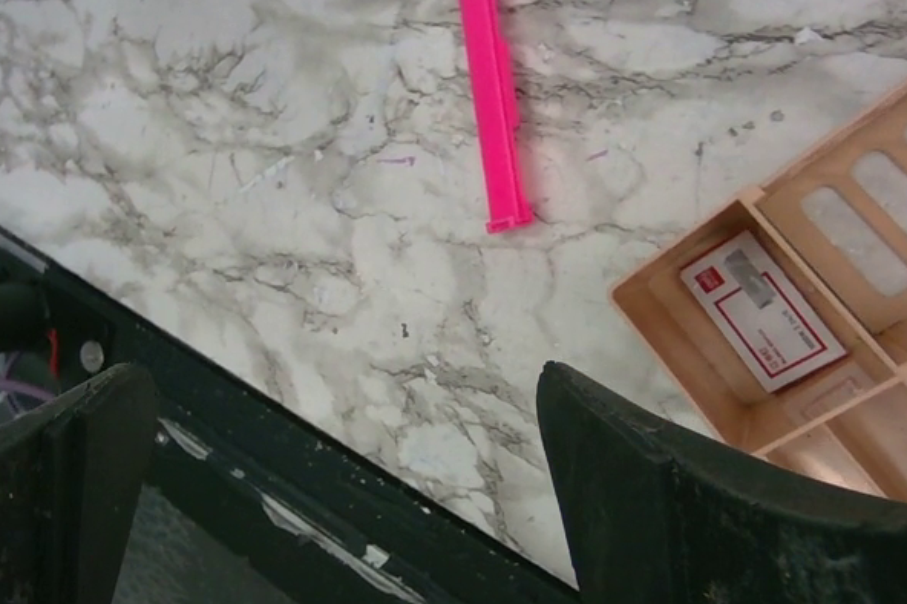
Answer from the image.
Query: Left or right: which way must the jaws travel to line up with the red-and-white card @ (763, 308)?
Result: Right
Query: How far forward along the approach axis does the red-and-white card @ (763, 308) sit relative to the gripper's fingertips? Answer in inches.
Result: 4.3 in
